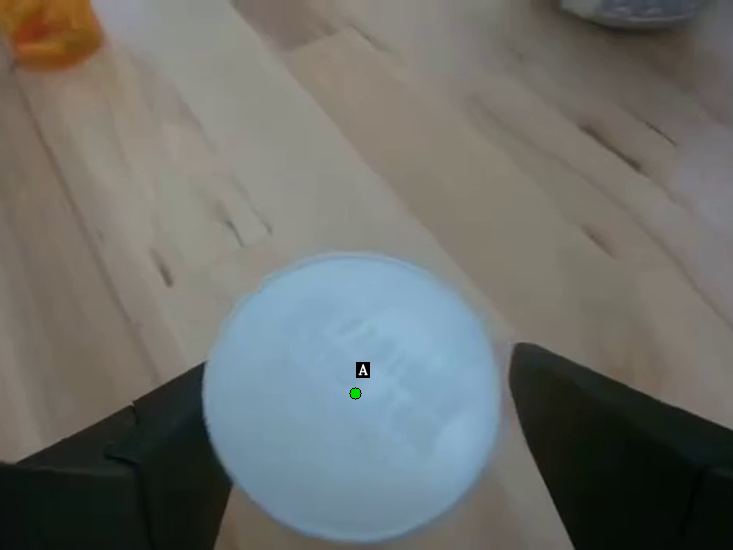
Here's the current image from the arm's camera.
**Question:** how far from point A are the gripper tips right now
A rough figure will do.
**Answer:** 38 millimetres

